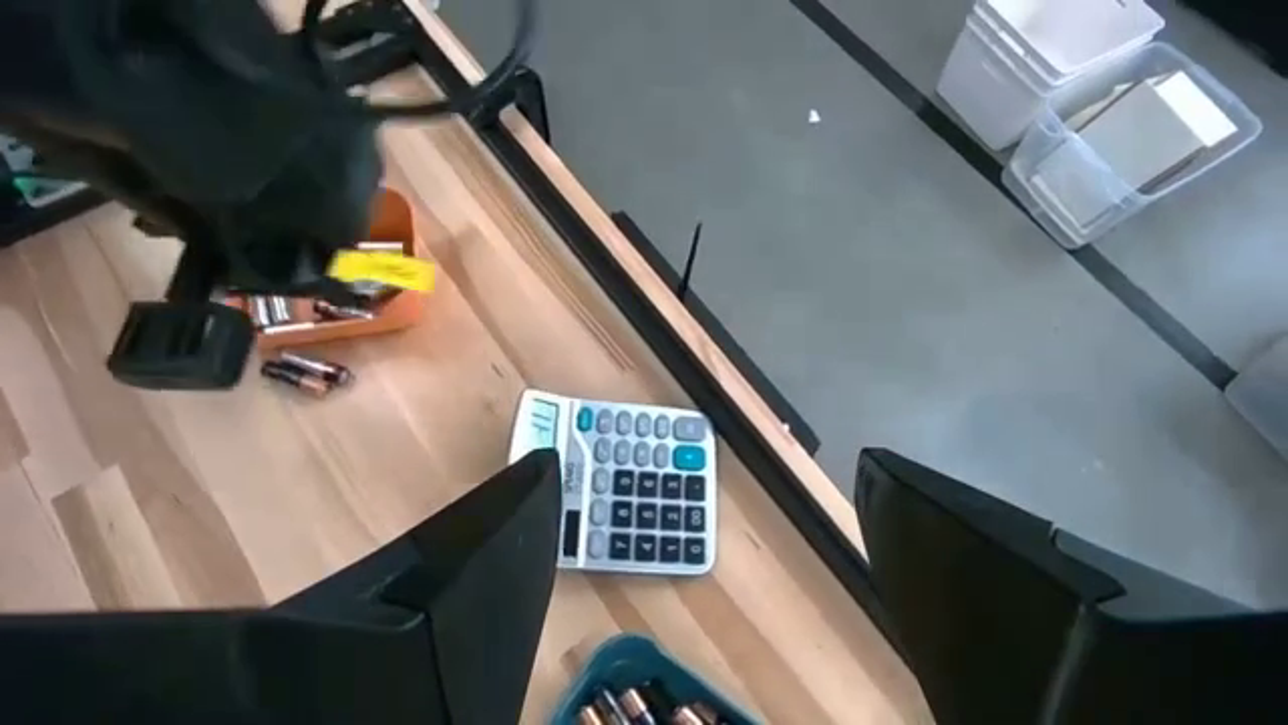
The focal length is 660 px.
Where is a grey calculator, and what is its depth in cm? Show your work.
Location: (636, 450)
Opposite edges: (608, 571), (619, 402)
Span in pixels = sqrt((619 - 608)**2 + (571 - 402)**2) = 169 px
Actual span ~ 11.8 cm
Depth = focal length * actual span / span in pixels = 660 * 11.8 / 169 = 46.1 cm
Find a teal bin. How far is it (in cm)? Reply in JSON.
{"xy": [628, 663], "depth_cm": 41.8}
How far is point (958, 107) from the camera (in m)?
1.857
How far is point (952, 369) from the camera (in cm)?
154.2
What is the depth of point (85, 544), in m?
0.438
